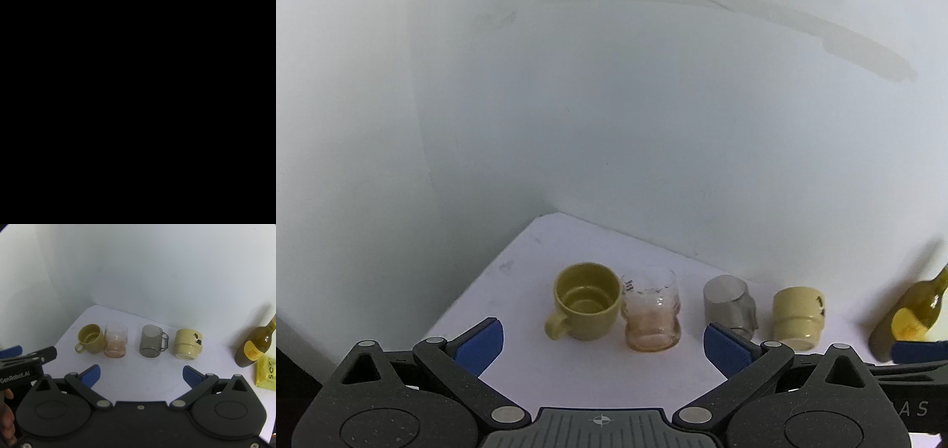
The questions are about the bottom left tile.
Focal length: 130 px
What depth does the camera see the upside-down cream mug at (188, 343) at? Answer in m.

Around 0.324 m

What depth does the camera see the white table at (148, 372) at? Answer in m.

Around 0.385 m

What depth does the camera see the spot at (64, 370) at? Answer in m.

Around 0.392 m

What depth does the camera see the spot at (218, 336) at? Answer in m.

Around 0.406 m

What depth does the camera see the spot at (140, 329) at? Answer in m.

Around 0.487 m

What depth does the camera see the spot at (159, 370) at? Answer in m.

Around 0.387 m

